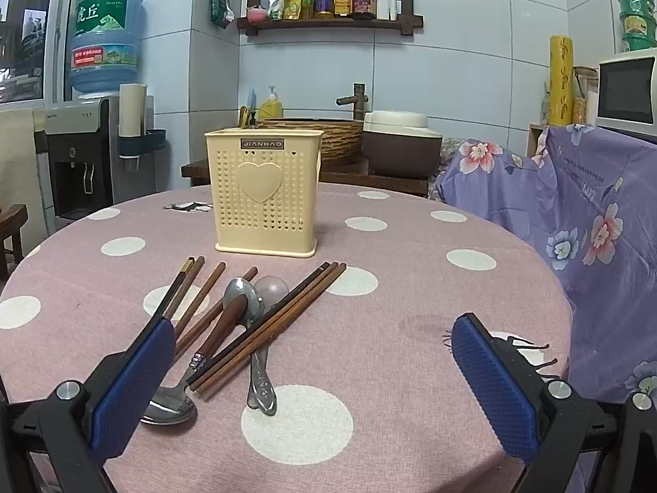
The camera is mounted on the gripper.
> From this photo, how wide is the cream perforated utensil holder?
132 mm
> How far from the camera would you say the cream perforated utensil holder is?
Roughly 405 mm from the viewpoint.
